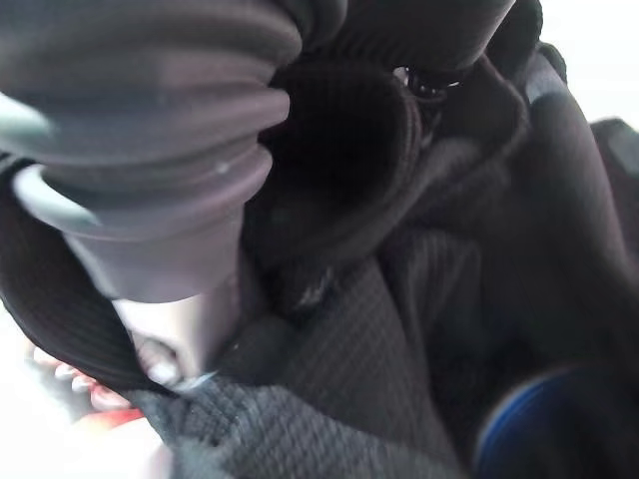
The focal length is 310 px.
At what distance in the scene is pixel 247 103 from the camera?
0.172 ft

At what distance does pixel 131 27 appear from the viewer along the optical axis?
39 mm

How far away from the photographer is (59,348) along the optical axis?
2.58 inches

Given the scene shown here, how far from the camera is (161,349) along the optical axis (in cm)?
6.2

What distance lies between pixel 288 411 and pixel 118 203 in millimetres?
48

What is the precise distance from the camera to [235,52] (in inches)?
1.86

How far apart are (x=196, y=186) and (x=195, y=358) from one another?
0.111 ft

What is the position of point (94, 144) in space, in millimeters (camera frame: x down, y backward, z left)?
(-16, -46, 30)

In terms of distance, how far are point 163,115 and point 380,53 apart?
49 millimetres

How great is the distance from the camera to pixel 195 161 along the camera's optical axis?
0.052 meters

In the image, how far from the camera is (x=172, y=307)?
0.059 metres

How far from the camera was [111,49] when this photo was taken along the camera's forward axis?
0.039 m

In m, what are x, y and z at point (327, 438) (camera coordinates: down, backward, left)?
(0.035, -0.060, -0.004)

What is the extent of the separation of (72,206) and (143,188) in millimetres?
11

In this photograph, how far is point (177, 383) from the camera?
6.3 centimetres

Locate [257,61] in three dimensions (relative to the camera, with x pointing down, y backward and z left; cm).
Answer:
(-3.1, -5.1, 0.8)

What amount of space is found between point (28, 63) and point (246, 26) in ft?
0.093
